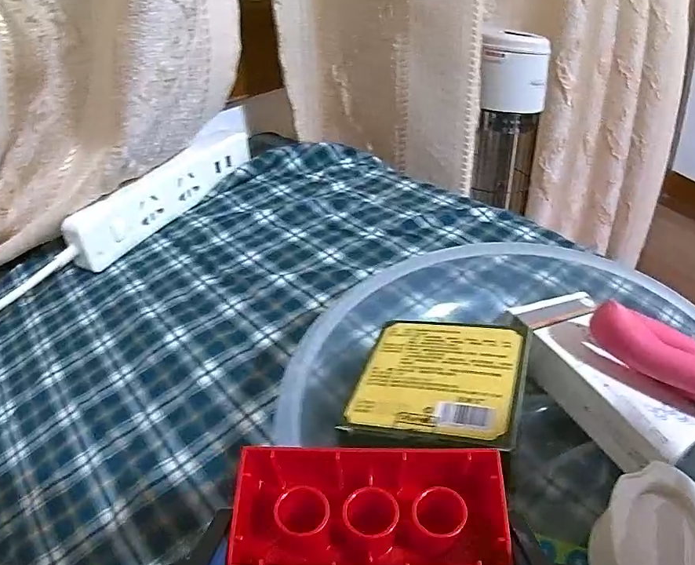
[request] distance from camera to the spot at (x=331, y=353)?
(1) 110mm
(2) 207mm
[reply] (2) 207mm
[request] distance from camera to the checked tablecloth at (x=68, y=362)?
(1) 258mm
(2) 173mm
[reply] (1) 258mm
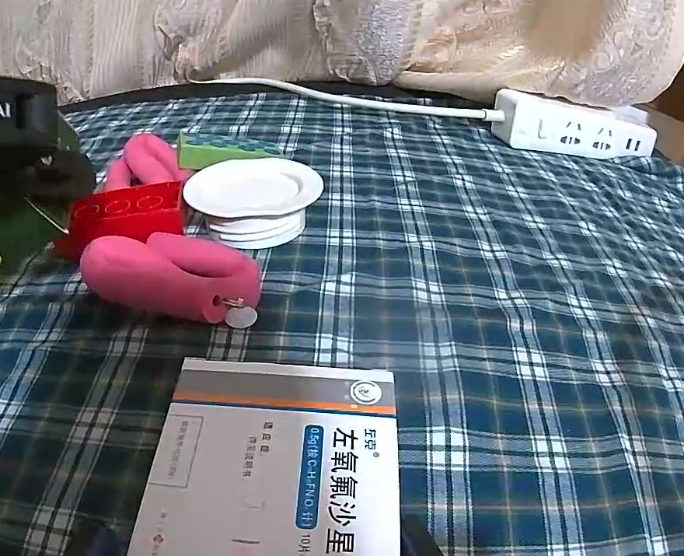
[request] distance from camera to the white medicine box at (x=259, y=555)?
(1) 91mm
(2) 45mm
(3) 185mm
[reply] (1) 91mm
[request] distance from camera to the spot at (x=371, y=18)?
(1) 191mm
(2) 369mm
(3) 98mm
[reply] (2) 369mm
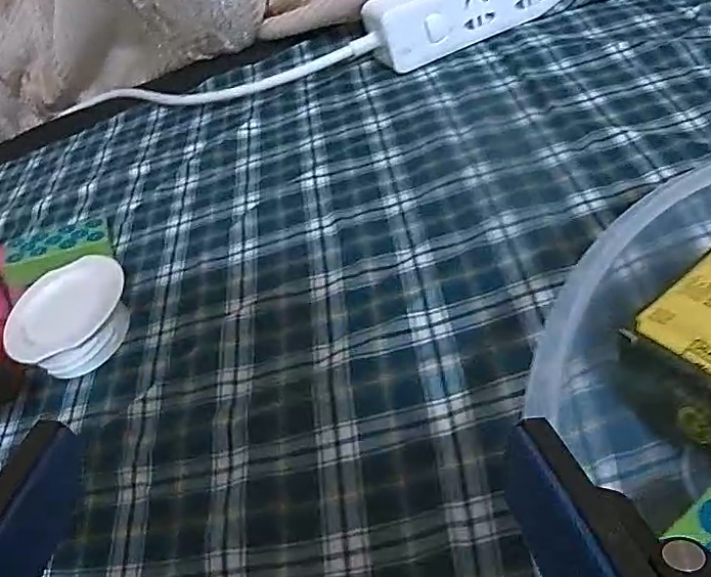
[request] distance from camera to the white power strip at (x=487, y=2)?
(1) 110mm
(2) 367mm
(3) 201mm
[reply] (2) 367mm
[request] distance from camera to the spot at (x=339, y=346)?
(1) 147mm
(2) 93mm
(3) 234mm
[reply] (3) 234mm
